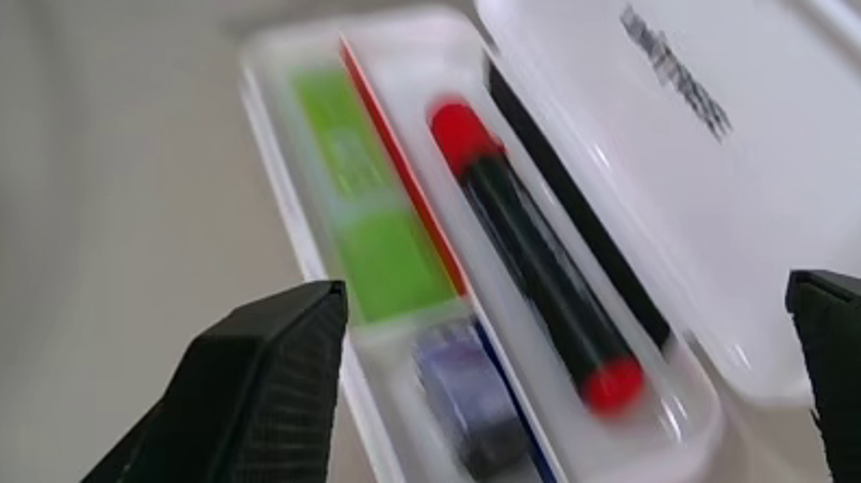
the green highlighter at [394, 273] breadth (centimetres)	2.7
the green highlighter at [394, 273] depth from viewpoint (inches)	10.2
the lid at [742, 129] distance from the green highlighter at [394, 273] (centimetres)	11.0
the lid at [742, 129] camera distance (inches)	9.7
